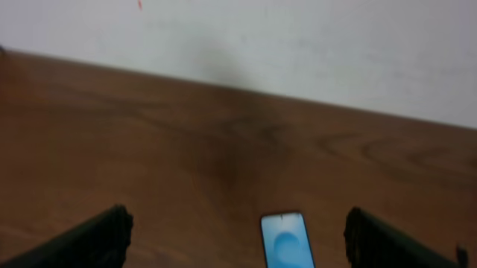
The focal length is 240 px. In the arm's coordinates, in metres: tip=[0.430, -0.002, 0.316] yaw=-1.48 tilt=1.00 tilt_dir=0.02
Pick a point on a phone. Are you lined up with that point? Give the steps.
Phone: pixel (287, 248)
Spot straight below the gripper: (215, 262)
Error right in the image ~ 0.113 m
Error up in the image ~ 0.022 m
Image right, in the arm's axes = (cos(yaw), sin(yaw)) = (cos(-1.48), sin(-1.48)) = (0.091, -0.996)
Image up, in the arm's axes = (-sin(yaw), cos(yaw)) = (0.996, 0.091)
Move = error right * image right + error up * image up = 0.113 * (0.091, -0.996) + 0.022 * (0.996, 0.091) = (0.032, -0.111) m
Goal = tip + move = (0.430, -0.002) + (0.032, -0.111) = (0.462, -0.113) m
Distance to move = sqrt(0.032**2 + (-0.111)**2) = 0.116 m
Lined up (within 0.02 m)? 0.116 >= 0.02, so no
